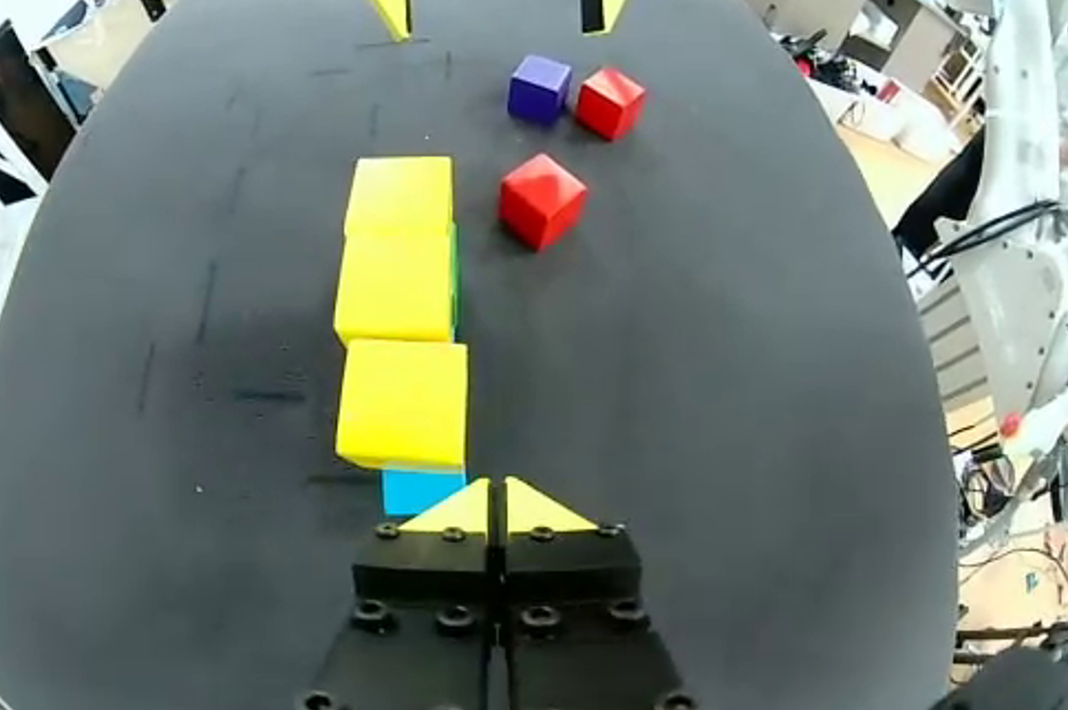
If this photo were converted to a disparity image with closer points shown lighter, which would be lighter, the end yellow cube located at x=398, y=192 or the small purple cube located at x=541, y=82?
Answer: the end yellow cube
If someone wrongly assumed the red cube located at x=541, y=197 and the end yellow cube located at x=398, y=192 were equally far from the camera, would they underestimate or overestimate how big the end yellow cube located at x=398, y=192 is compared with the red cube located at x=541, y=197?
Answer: overestimate
